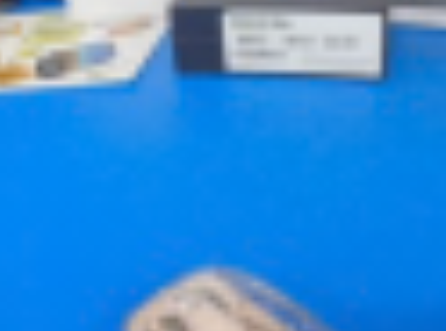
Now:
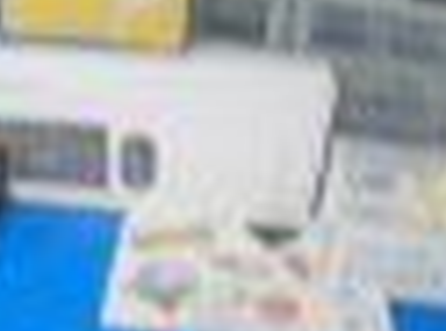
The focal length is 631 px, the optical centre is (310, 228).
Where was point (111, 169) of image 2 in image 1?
out of view
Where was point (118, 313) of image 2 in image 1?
out of view
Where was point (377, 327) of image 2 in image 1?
out of view
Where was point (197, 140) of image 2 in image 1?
out of view
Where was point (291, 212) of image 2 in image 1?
out of view
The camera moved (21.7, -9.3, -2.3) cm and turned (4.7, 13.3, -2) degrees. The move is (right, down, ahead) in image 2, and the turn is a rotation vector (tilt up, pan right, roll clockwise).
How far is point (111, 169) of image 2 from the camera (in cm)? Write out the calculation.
In image 1: out of view, so can't triangulate
Estimated depth ≈ 50.4 cm
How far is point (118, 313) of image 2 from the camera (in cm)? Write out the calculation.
In image 1: out of view, so can't triangulate
Estimated depth ≈ 43.6 cm
